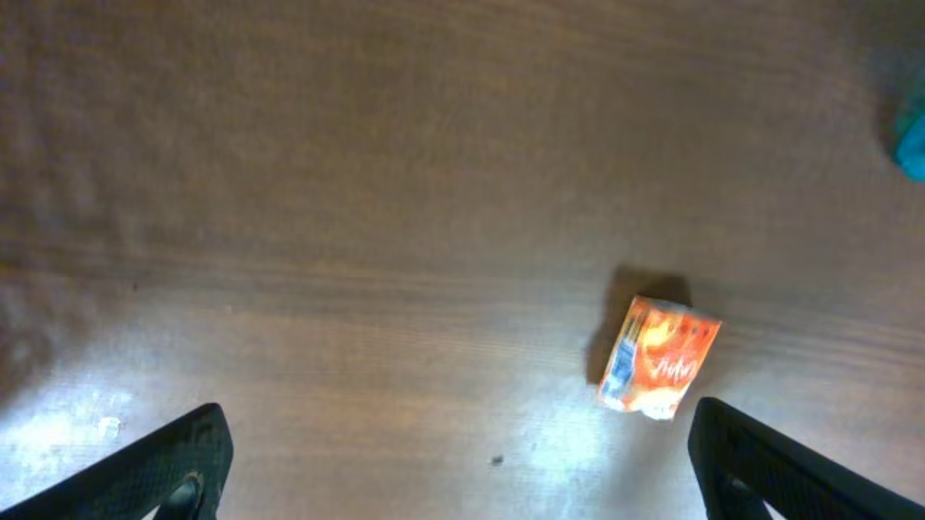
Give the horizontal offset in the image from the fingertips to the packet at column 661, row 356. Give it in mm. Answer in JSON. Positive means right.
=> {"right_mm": 122}
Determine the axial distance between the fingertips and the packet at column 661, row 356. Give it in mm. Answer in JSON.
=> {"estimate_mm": 164}
